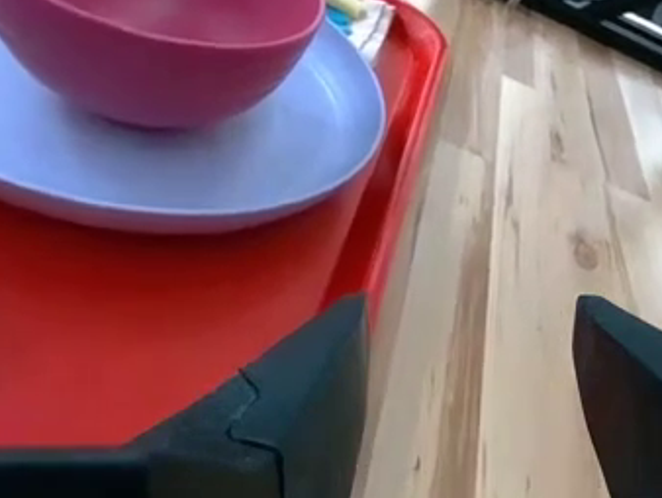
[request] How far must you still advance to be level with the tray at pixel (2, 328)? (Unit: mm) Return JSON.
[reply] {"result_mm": 94}
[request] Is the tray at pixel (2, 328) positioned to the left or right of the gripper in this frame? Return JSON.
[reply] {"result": "left"}
